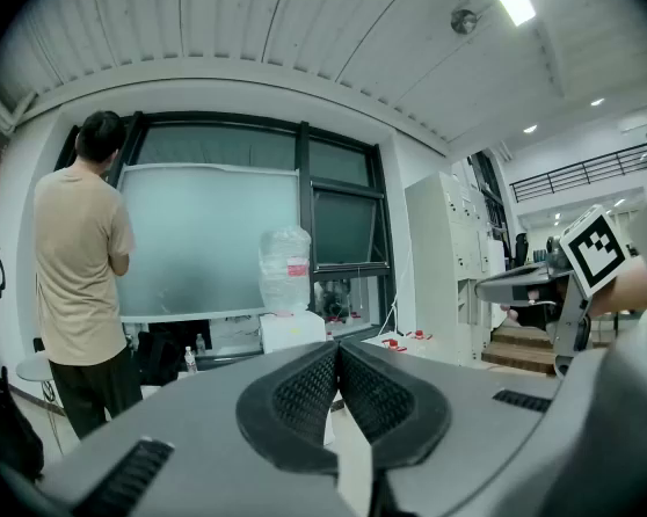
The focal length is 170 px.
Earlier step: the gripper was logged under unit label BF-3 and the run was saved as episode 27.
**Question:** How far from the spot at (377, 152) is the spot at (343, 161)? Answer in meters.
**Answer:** 0.46 m

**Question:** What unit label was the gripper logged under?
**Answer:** The gripper was logged under unit label BF-3.

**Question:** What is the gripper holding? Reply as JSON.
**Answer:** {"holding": null}

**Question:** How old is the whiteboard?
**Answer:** The photo can't show how old the whiteboard is.

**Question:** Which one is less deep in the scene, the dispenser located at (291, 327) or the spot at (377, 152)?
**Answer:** the dispenser located at (291, 327)

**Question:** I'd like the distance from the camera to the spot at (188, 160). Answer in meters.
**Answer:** 1.22 m

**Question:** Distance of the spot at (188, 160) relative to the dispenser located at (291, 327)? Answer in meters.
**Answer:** 1.64 m

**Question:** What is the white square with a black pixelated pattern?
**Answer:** A fiducial marker

